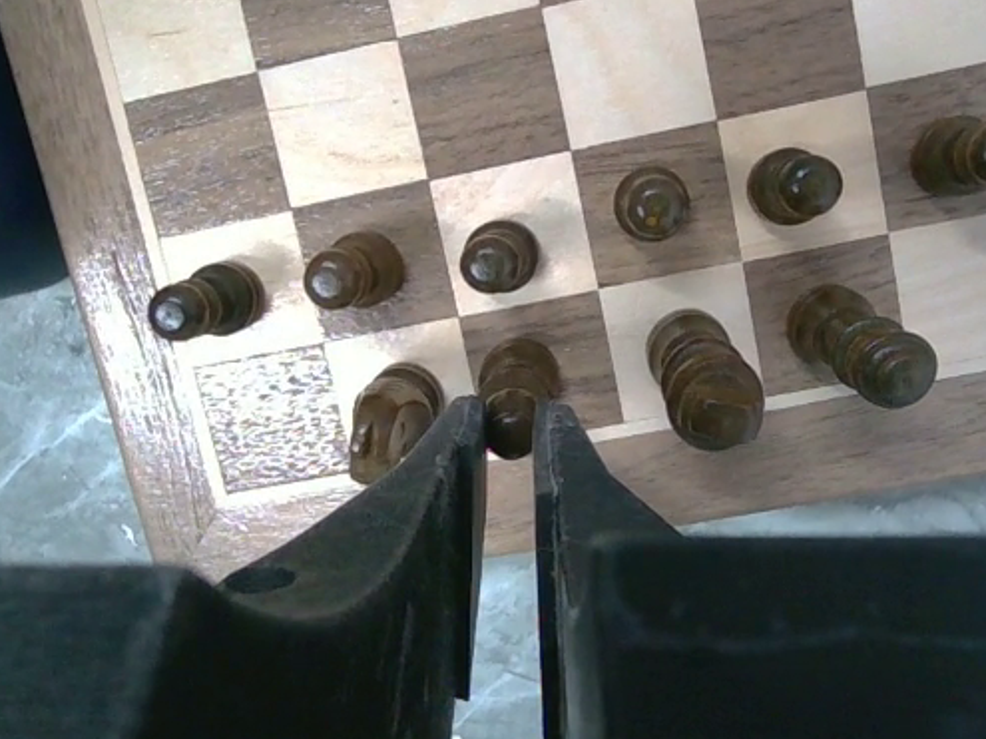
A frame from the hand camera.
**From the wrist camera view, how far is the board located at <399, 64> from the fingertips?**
0.08 m.

